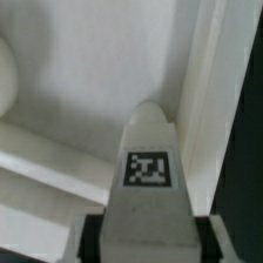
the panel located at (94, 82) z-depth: 13.6 centimeters
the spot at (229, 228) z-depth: 16.6 centimeters
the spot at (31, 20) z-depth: 12.6 centimeters
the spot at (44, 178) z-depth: 12.3 centimeters
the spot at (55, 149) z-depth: 13.6 centimeters
